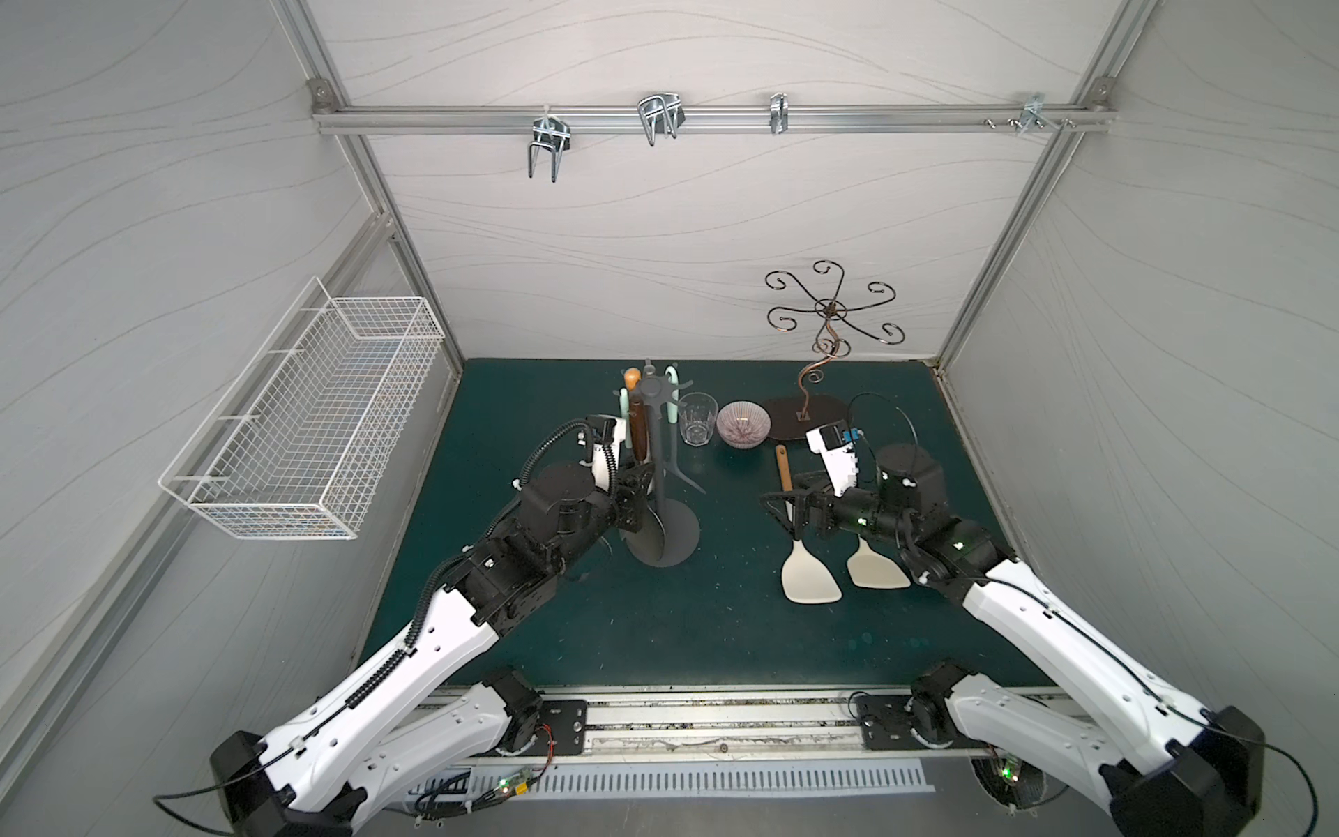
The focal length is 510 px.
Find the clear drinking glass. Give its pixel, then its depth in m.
(698, 417), 1.088 m
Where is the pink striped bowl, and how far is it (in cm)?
(744, 423), 110.4 cm
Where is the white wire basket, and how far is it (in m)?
(300, 447), 0.696 m
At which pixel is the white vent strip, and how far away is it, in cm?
(541, 780), 71.1 cm
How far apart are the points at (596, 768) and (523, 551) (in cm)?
40.5
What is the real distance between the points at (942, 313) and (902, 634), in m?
0.710
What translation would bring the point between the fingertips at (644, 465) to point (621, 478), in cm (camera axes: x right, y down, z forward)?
-2.3, 0.7, -8.6
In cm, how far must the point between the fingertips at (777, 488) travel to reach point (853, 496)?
12.2
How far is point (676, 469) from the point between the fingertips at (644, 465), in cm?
12.7
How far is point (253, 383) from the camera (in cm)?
65.9
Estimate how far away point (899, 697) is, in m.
0.773
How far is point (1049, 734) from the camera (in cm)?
52.7
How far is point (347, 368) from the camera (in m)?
0.787
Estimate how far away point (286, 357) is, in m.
0.688
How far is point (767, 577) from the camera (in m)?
0.908
